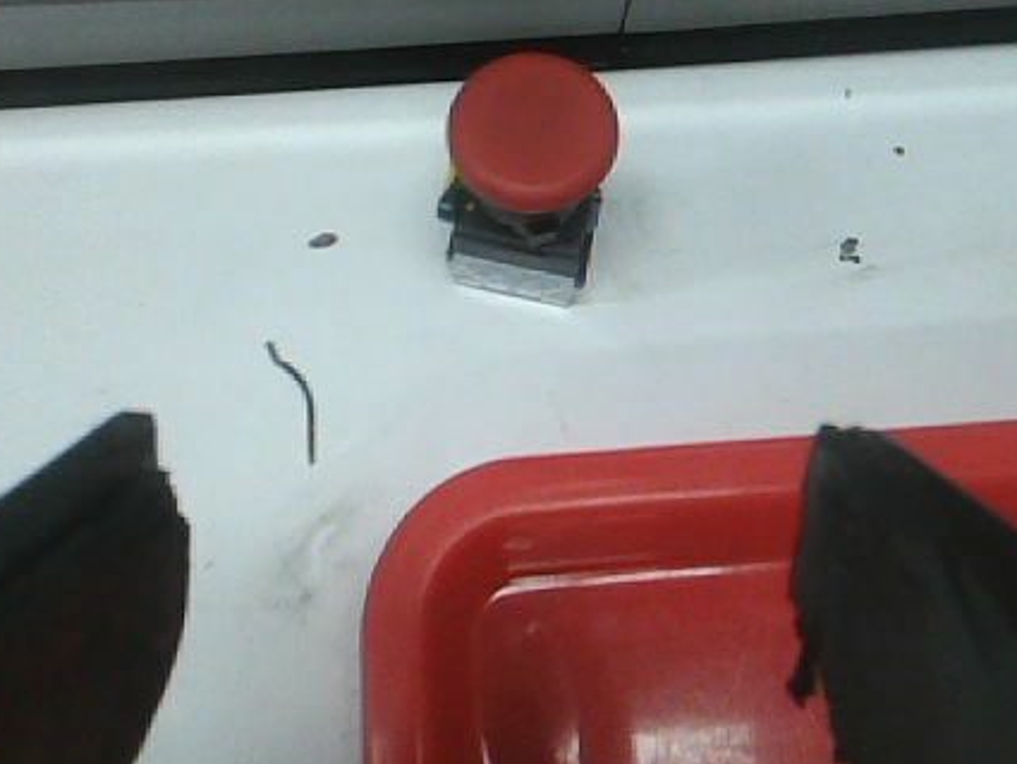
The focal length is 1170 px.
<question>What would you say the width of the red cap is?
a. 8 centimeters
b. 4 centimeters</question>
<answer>b</answer>
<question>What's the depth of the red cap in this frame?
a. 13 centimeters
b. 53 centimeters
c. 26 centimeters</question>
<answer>c</answer>
